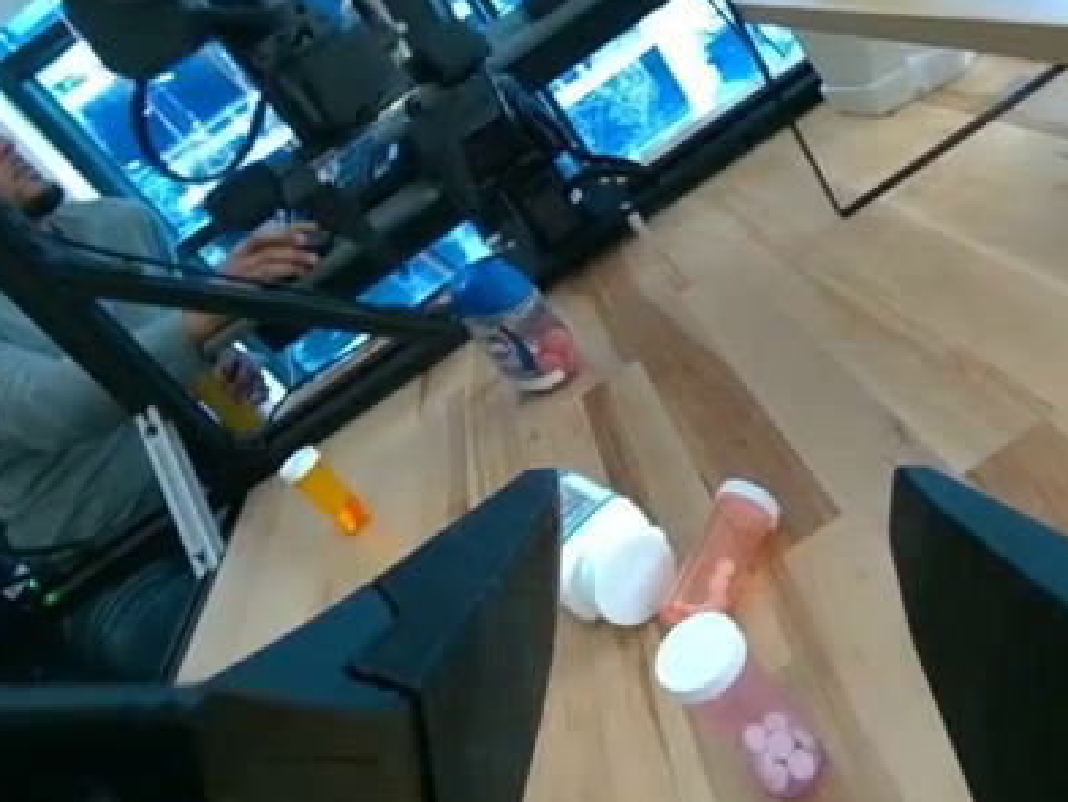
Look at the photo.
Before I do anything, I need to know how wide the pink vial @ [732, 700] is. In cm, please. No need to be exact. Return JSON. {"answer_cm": 2}
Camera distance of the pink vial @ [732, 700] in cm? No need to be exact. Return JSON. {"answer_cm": 25}
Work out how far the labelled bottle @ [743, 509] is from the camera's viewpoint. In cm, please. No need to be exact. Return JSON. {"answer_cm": 36}
